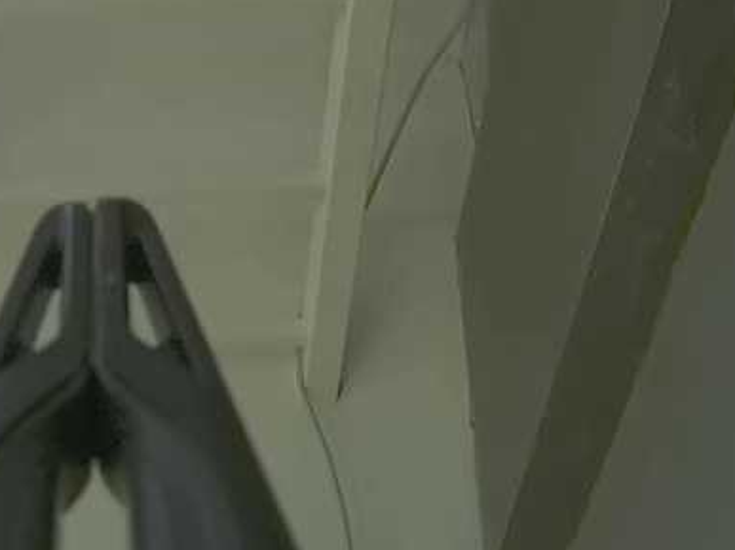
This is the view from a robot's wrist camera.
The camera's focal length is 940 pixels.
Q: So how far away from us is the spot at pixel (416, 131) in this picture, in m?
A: The spot at pixel (416, 131) sits about 1.114 m away.
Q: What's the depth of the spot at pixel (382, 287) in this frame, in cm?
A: 109.9 cm or so.
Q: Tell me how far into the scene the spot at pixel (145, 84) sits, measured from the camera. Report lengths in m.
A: 1.015 m.
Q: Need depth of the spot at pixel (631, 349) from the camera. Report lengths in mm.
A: Roughly 918 mm from the viewpoint.
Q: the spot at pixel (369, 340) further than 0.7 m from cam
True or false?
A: True
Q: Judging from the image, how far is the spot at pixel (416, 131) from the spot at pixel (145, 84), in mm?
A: Around 313 mm, point to point.
